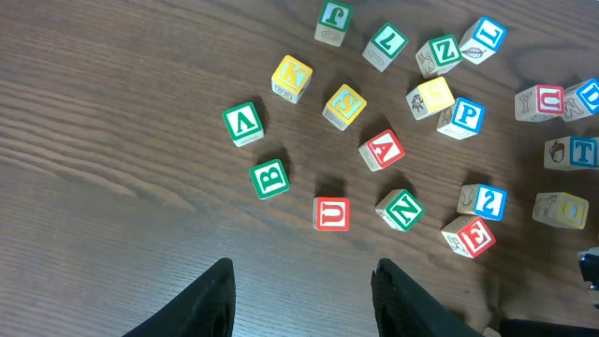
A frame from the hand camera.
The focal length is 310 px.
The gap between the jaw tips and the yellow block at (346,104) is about 0.224 m.
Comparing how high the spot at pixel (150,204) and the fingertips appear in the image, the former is higher.
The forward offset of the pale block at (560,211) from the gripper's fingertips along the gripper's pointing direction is 0.179 m.
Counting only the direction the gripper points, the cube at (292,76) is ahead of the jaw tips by 0.230 m.
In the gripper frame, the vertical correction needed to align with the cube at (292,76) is 0.024 m up.
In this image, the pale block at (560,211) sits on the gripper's right.
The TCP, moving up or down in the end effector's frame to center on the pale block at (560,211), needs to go 0.096 m down.
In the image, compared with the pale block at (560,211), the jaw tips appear lower.
